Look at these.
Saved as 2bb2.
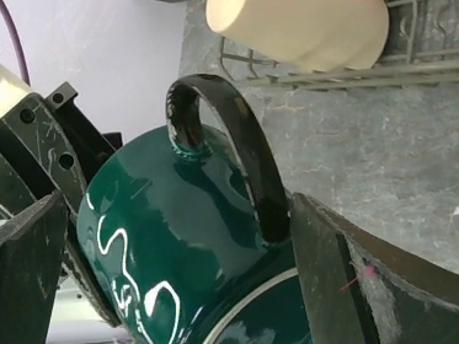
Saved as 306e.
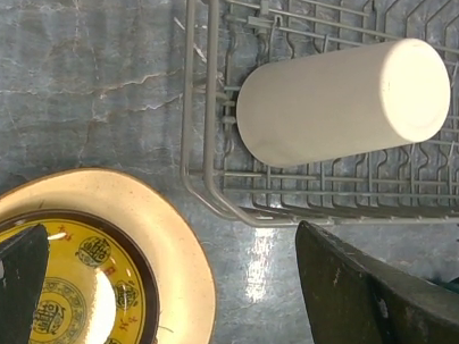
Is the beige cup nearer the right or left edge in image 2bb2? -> right
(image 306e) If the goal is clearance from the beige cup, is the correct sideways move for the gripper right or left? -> left
